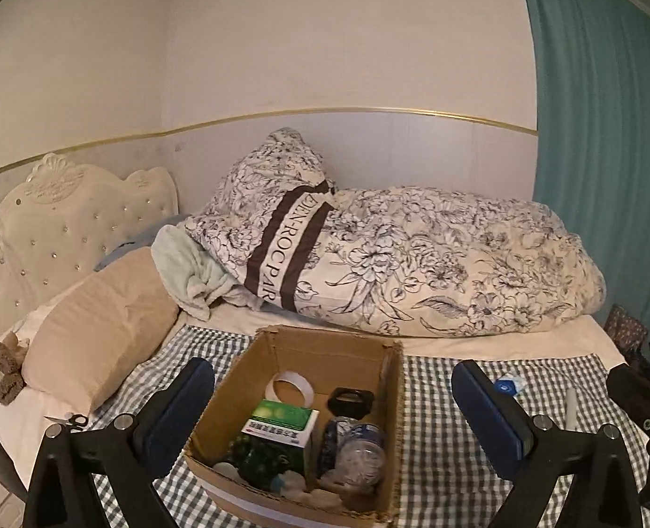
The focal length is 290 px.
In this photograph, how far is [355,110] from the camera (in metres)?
1.18

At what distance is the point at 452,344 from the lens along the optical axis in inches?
23.90

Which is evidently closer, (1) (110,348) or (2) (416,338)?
(1) (110,348)

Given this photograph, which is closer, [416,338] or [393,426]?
[393,426]

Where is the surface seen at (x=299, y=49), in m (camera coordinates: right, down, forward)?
(-0.129, -1.051, 1.123)

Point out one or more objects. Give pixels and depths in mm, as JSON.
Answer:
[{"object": "cardboard box", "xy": [296, 511], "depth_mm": 191}, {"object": "tape roll", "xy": [292, 386], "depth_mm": 504}, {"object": "green-white medicine box", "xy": [280, 426], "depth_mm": 345}, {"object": "beige pillow", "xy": [95, 318], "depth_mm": 507}, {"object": "plastic bottle", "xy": [360, 455], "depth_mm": 300}, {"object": "checked cloth", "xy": [437, 426], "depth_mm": 410}]

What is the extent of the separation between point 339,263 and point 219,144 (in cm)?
118.1

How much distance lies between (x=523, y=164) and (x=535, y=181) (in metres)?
0.10

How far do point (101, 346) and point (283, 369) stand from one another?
39.5 centimetres

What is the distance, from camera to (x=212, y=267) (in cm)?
75.4

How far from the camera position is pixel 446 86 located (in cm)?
102.8

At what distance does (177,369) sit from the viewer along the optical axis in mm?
540

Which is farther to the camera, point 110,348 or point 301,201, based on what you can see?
point 301,201

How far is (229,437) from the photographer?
33.1 cm

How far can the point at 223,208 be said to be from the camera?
0.96 meters

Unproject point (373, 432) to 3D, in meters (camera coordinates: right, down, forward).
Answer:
(0.064, 0.224, 0.335)

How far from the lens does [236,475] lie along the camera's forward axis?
0.26 meters

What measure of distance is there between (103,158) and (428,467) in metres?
1.74
